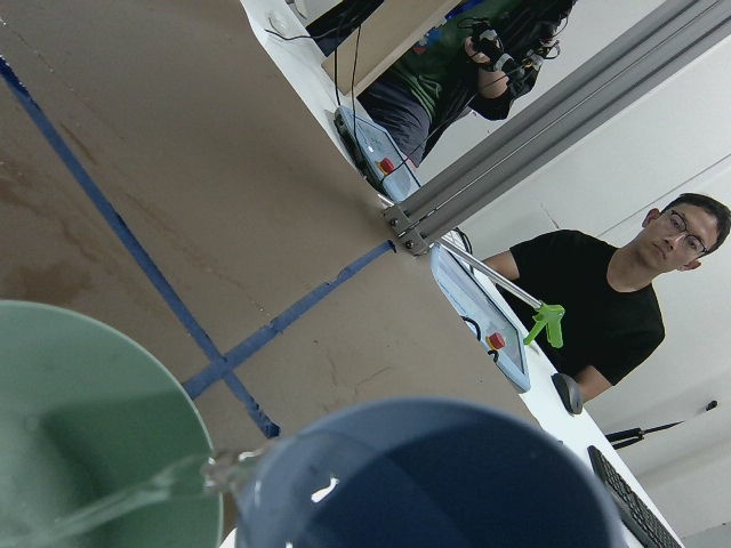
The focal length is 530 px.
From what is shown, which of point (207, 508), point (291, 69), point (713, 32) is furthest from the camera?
point (291, 69)

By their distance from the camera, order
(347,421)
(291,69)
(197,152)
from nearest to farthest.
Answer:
(347,421) < (197,152) < (291,69)

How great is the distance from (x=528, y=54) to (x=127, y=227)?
127.8 centimetres

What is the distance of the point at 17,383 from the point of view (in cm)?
18.2

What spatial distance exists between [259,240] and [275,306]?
0.06 m

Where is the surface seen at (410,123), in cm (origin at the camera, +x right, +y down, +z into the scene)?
(12.2, -41.5, 147.7)

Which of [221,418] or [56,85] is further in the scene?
[56,85]

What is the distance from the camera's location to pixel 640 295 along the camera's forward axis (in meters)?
1.54

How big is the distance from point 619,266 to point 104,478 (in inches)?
62.40

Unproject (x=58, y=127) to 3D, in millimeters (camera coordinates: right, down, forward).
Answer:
(-171, -81, 293)

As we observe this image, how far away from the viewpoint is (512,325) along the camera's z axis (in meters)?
1.12

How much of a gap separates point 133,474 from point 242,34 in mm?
552

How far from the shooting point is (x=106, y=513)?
189 millimetres

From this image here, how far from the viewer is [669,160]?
7.347ft

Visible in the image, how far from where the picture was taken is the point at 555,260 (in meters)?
1.58

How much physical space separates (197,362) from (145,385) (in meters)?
0.08

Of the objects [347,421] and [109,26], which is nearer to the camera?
[347,421]

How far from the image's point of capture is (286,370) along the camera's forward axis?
12.97 inches

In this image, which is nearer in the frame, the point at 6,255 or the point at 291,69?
the point at 6,255

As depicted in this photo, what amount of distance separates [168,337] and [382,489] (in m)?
0.14

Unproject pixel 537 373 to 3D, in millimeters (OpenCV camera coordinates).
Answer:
(378, 226, 1173)

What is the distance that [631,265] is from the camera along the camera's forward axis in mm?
1517

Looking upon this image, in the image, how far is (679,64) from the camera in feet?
1.66
